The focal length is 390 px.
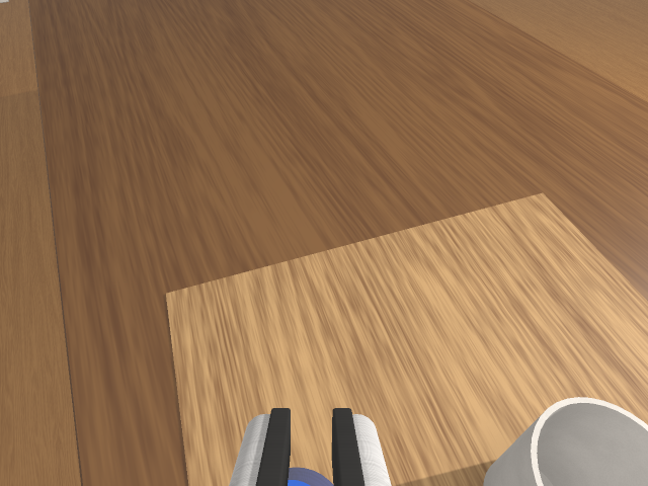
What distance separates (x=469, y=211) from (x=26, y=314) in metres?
1.15

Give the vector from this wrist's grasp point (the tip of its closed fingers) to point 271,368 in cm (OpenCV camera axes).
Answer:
(-4.0, 4.6, 20.8)

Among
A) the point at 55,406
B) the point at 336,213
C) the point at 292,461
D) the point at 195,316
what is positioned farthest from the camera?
the point at 55,406

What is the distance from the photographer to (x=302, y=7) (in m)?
0.79

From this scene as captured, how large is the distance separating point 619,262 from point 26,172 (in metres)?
1.69

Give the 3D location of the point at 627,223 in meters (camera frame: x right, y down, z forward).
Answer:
(0.344, -0.022, 0.444)

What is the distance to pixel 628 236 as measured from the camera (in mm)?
432

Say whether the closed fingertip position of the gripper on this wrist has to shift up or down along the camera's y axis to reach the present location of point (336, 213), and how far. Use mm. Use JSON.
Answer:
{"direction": "up", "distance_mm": 93}

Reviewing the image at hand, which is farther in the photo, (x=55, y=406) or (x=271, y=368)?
(x=55, y=406)

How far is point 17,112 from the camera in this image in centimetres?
160.0

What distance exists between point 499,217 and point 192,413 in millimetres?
369

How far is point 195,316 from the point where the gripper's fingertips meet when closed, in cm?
26.2

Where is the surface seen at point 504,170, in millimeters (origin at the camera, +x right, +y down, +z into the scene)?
(228, -92, 495)

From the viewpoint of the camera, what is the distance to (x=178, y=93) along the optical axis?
1.921ft

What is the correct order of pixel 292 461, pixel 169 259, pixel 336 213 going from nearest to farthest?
pixel 292 461, pixel 169 259, pixel 336 213

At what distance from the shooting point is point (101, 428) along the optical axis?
30.0cm

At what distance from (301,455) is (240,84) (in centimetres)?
52.3

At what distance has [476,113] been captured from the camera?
0.57 m

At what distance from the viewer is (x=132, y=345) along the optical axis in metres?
0.34

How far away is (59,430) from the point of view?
0.87 metres

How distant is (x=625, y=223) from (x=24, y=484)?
1.15 metres

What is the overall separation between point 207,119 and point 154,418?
39.3 cm

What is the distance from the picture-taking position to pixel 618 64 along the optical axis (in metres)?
1.97

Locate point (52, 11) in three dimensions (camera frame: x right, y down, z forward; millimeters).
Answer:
(-519, -442, 748)
